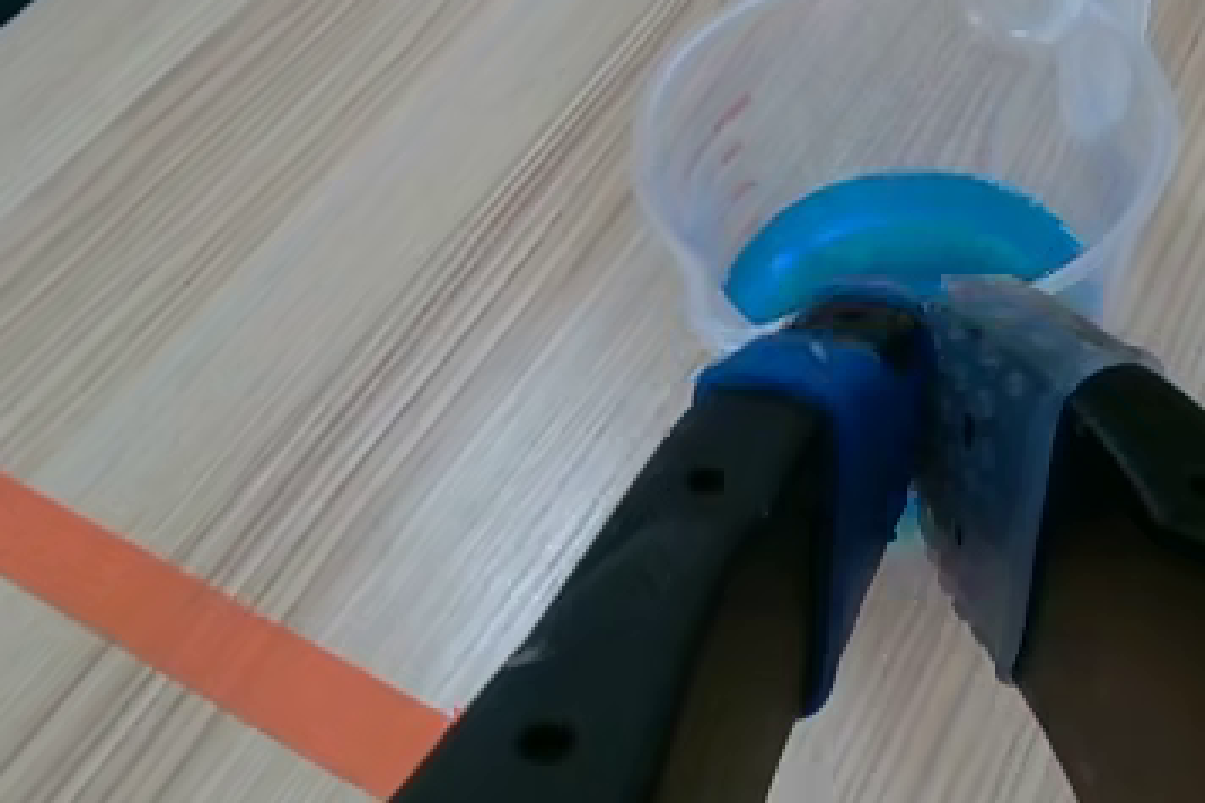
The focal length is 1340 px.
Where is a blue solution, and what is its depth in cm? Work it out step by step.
Position in the image: (918, 228)
Edges: (734, 261), (1052, 211)
Apparent size = √((1052 − 734)² + (261 − 211)²) = 322 px
True size ≈ 6.9 cm
Distance from the camera = focal length × true size / apparent size = 1340 × 6.9 / 322 = 28.7 cm
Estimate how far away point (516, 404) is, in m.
0.312
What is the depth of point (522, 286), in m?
0.334
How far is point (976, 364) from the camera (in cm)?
11.3
